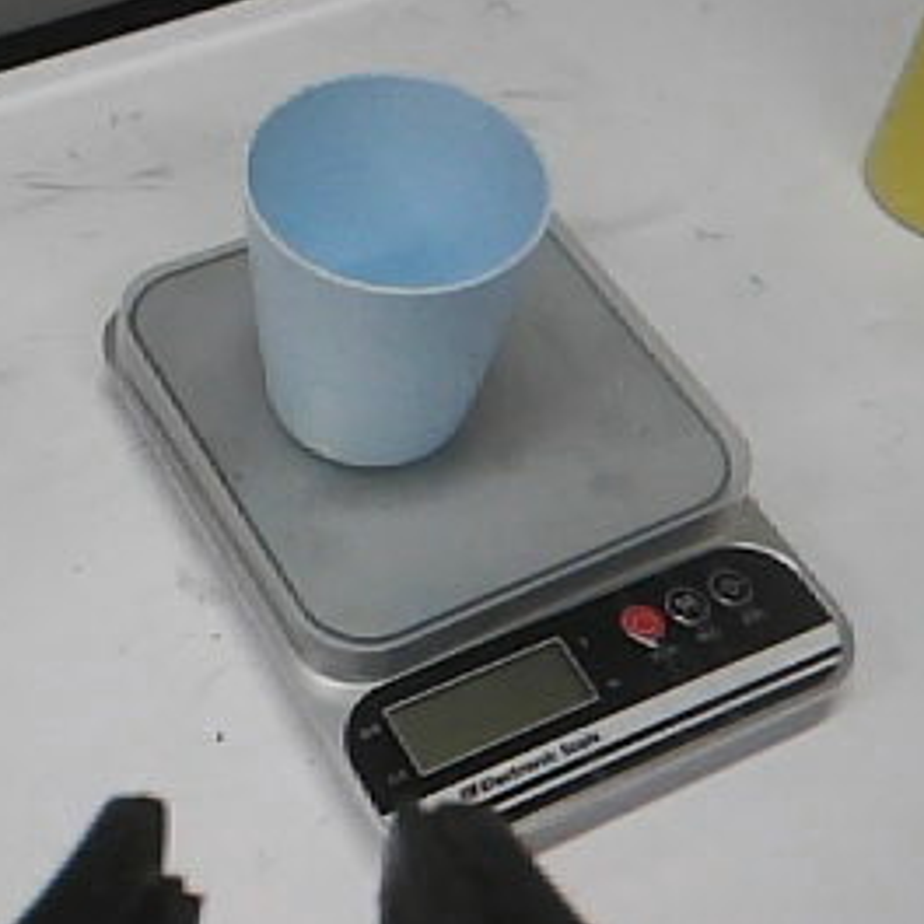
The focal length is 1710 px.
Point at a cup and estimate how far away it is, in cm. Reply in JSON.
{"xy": [397, 194], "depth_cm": 45.4}
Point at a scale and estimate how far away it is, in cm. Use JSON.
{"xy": [544, 621], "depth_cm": 45.3}
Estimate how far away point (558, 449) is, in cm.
47.1
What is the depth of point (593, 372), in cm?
48.8
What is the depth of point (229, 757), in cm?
44.9
